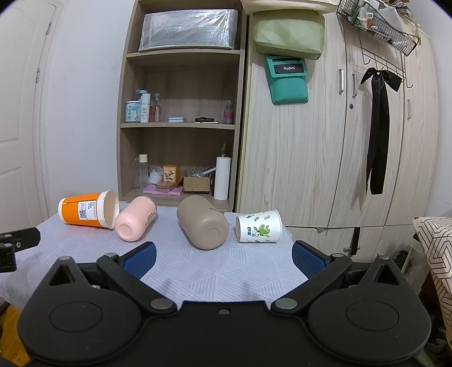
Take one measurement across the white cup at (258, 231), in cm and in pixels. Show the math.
Actual size ≈ 5.8 cm
Opposite edges: (257, 213), (260, 242)
Size in the image = √((260 − 257)² + (242 − 213)²) = 29 px
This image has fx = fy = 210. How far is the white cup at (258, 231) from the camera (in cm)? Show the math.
Depth = focal length × actual size ÷ size in the image = 210 × 5.8 ÷ 29 = 42.0 cm
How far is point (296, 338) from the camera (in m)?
0.042
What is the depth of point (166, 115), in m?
0.996
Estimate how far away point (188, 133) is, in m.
1.021
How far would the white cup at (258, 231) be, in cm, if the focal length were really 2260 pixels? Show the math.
Depth = focal length × actual size ÷ size in the image = 2260 × 5.8 ÷ 29 = 452.0 cm
